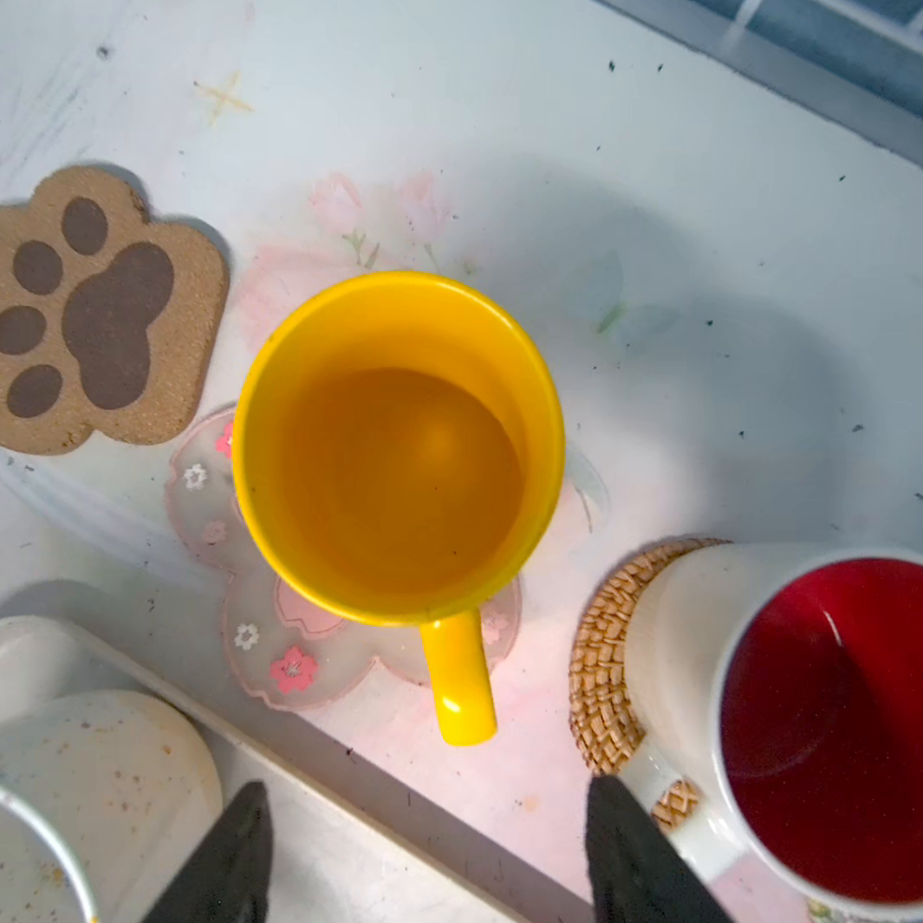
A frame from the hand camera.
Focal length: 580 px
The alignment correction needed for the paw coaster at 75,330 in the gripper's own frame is 0.150 metres left and 0.026 metres up.
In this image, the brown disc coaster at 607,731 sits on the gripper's right.
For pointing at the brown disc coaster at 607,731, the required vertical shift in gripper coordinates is down.
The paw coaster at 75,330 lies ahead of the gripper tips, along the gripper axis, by 0.188 metres.
